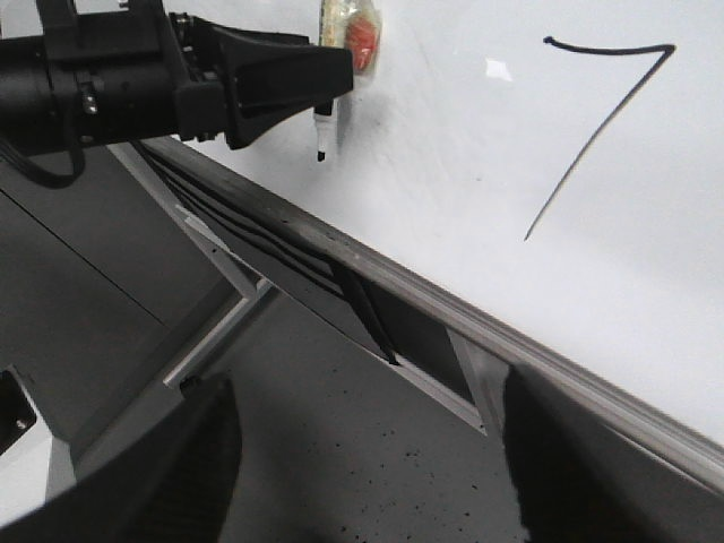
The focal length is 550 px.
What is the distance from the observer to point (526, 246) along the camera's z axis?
28.4 cm

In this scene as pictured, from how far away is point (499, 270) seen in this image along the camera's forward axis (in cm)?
29.8

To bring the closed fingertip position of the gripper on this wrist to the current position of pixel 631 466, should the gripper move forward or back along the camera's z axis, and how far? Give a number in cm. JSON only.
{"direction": "back", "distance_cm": 4.2}

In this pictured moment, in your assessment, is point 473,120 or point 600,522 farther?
point 473,120

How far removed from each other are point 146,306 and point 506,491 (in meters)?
0.89

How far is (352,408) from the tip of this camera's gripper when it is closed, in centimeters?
119.4

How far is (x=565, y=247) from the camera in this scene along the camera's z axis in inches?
10.63

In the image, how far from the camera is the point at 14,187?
989 mm

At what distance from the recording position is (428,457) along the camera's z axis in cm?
115.3

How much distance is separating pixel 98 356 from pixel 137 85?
122.4 centimetres

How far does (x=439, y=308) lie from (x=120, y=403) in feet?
4.35

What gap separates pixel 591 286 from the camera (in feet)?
0.87

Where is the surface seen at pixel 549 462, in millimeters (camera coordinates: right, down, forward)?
(29, 32, 89)

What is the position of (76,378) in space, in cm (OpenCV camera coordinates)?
(-67.4, 27.6, 129.8)

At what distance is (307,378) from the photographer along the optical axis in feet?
4.44

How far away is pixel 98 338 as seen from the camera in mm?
1282

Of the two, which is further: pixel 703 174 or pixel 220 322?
pixel 220 322

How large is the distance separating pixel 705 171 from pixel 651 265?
0.04 metres

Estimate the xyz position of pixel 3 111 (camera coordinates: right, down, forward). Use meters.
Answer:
(-0.155, -0.063, 0.238)

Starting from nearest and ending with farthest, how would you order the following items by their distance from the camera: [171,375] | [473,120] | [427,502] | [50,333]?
[473,120] < [427,502] < [50,333] < [171,375]

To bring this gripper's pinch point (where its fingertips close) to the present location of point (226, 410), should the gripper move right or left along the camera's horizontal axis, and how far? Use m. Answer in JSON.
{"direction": "left", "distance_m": 0.027}

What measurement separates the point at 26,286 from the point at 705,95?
3.943ft

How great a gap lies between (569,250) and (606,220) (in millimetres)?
23

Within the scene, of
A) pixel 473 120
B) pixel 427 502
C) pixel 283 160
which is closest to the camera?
pixel 473 120

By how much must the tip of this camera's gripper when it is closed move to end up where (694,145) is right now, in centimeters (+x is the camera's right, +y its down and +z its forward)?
(13.1, -7.8, 10.7)

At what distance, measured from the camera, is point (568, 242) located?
0.27m
